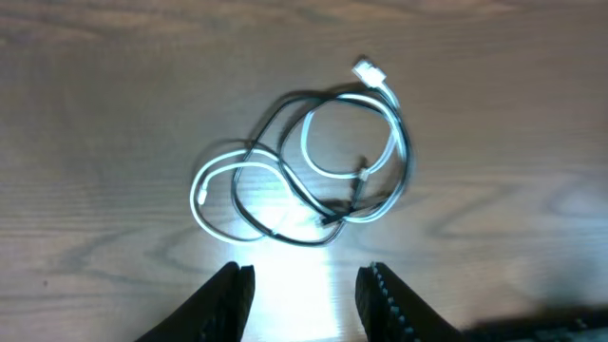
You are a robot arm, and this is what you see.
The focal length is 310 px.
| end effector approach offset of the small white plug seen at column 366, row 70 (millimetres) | 227 |
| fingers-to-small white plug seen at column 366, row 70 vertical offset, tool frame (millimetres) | up: 30 |
